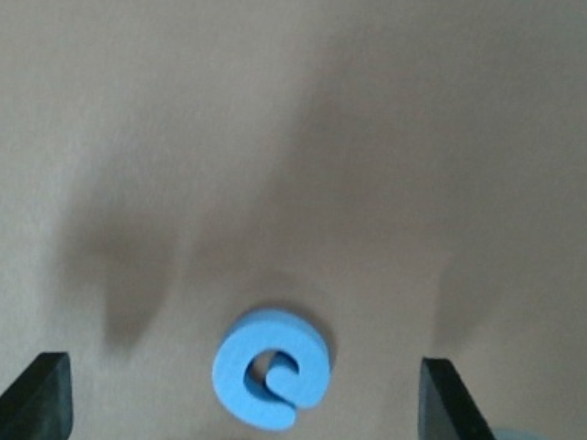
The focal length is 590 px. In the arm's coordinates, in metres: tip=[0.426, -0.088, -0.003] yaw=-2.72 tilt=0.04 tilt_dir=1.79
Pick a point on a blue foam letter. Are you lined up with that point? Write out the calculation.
Blue foam letter: at (271, 367)
Where the gripper would land: (245, 386)
Gap right in the image ≈ 0.008 m
Gap up in the image ≈ 0.005 m
Image right, in the arm's axes = (cos(yaw), sin(yaw)) = (cos(-2.72), sin(-2.72)) = (-0.912, -0.409)
Image up, in the arm's axes = (-sin(yaw), cos(yaw)) = (0.409, -0.912)
Move = gap right × image right + gap up × image up = 0.008 × (-0.912, -0.409) + 0.005 × (0.409, -0.912) = (-0.005, -0.008) m
Target = tip + move = (0.426, -0.088) + (-0.005, -0.008) = (0.421, -0.096) m
Distance to move = √((-0.005)² + (-0.008)²) = 0.009 m
Lined up (within 0.02 m)? 0.009 < 0.02, so yes
